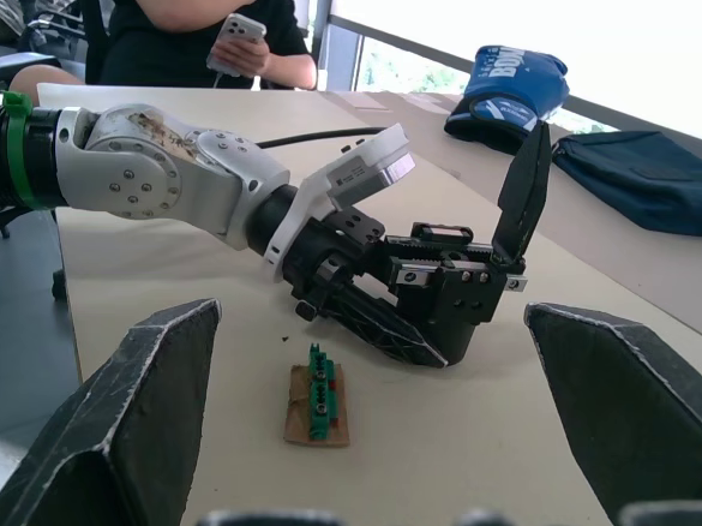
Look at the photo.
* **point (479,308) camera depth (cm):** 25
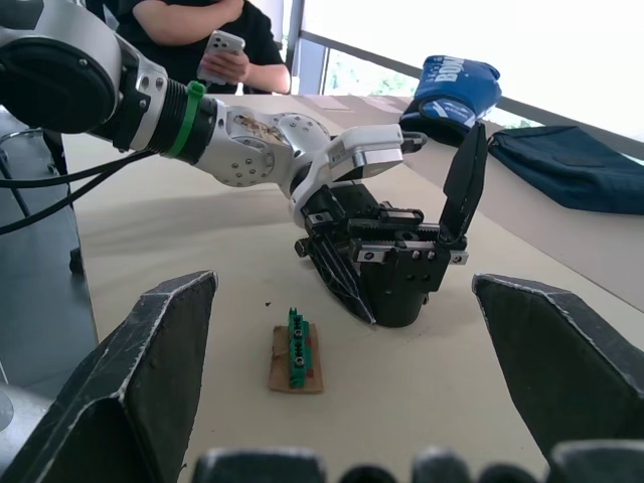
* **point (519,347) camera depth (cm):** 9
